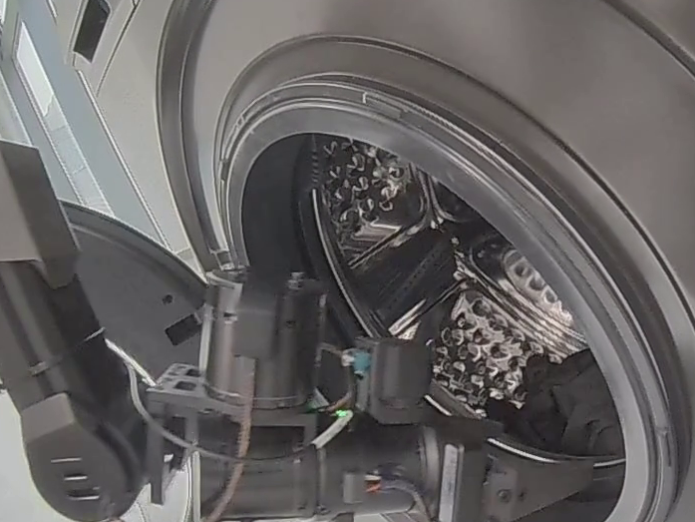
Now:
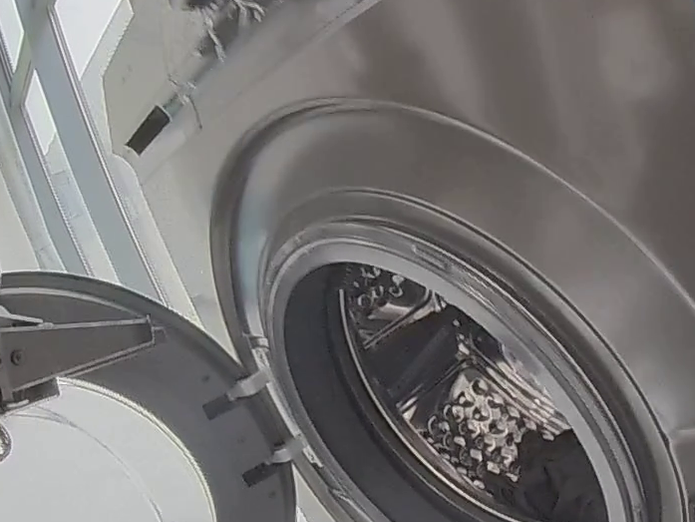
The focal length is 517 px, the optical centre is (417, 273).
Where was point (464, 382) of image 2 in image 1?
[463, 304]
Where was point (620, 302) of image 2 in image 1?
[638, 133]
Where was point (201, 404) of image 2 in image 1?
[164, 328]
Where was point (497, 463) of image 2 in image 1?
[500, 389]
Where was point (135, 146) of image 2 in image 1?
[84, 51]
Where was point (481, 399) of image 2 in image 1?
[482, 321]
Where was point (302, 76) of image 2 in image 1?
out of view
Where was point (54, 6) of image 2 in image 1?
out of view
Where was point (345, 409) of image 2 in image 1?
[326, 329]
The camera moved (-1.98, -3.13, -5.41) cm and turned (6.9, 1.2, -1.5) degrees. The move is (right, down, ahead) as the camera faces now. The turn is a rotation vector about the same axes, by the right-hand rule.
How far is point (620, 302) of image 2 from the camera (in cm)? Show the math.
In image 1: (638, 133)
Lens distortion: too large to triangulate
Estimated depth ≈ 18.8 cm
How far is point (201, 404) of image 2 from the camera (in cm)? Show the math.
In image 1: (164, 328)
Lens distortion: too large to triangulate
Estimated depth ≈ 43.7 cm
